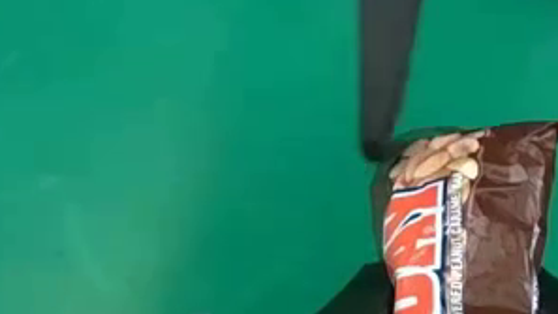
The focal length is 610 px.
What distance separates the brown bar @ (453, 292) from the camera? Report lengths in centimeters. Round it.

8 centimeters

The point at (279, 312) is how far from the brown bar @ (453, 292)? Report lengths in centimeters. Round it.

9 centimeters

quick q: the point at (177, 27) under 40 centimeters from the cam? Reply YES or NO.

YES

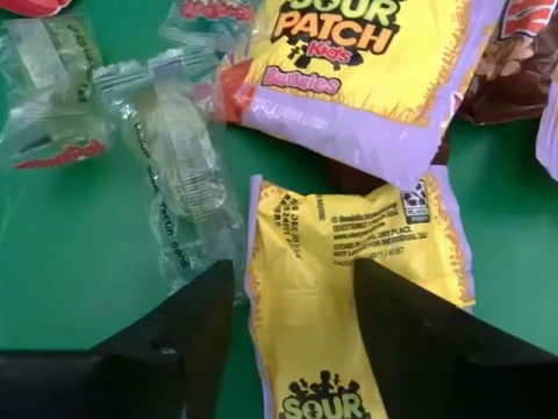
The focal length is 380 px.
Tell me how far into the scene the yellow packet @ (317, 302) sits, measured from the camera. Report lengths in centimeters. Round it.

9 centimeters

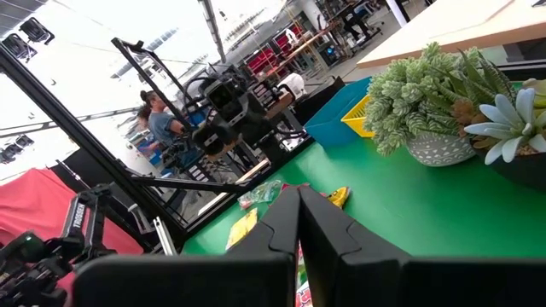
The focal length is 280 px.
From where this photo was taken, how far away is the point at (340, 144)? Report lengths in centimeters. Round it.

62 centimeters

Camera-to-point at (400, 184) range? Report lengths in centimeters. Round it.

38 centimeters

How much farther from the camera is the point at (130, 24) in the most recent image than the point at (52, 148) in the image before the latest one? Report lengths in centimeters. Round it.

360 centimeters

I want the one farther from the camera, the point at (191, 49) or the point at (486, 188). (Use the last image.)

the point at (191, 49)

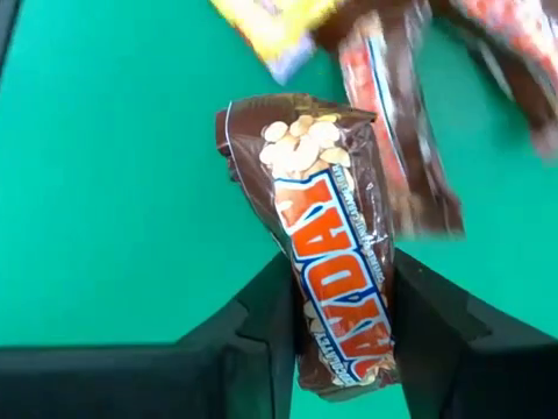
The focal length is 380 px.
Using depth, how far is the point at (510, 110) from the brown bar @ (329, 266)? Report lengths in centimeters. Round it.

12 centimeters

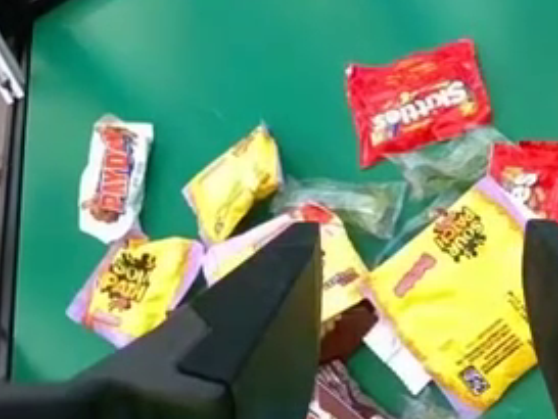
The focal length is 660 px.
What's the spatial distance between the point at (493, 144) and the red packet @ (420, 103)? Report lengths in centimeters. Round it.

6 centimeters

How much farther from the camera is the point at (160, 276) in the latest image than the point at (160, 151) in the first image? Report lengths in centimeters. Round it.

19 centimeters

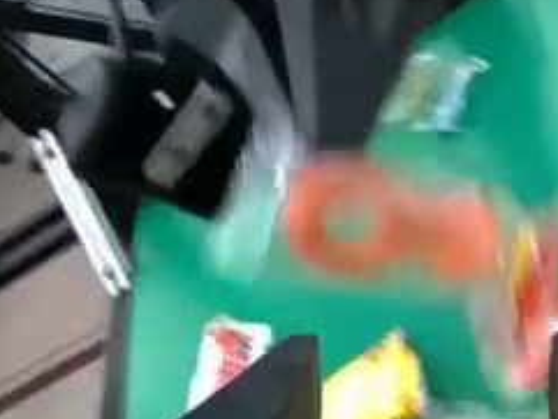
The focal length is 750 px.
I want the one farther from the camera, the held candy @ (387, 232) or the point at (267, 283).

the point at (267, 283)

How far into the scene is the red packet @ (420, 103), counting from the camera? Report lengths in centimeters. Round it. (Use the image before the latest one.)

38 centimeters

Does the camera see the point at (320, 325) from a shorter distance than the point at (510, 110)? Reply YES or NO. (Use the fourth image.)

YES

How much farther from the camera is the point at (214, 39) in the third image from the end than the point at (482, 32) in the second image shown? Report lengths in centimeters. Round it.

4 centimeters

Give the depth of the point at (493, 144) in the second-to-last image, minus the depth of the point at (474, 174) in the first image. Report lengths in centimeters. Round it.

25 centimeters

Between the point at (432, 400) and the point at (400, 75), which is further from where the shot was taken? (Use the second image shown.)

the point at (400, 75)

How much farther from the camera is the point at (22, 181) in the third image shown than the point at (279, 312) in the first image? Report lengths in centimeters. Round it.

243 centimeters

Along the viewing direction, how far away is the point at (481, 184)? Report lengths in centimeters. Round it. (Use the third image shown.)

29 centimeters

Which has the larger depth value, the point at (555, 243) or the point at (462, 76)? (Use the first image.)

the point at (462, 76)

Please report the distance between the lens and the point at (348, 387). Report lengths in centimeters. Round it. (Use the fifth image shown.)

32 centimeters

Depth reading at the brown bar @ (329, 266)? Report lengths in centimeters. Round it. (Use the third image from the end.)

8 centimeters

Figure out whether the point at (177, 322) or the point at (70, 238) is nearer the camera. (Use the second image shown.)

the point at (177, 322)

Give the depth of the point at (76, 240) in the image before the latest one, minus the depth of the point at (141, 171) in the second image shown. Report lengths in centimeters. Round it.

37 centimeters

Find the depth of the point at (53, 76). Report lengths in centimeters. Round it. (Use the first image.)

23 centimeters

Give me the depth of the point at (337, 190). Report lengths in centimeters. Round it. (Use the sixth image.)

15 centimeters

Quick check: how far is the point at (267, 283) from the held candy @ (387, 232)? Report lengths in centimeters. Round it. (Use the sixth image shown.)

38 centimeters

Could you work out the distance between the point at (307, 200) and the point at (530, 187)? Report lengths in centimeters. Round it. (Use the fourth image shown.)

13 centimeters

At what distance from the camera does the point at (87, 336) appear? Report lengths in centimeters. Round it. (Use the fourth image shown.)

20 centimeters

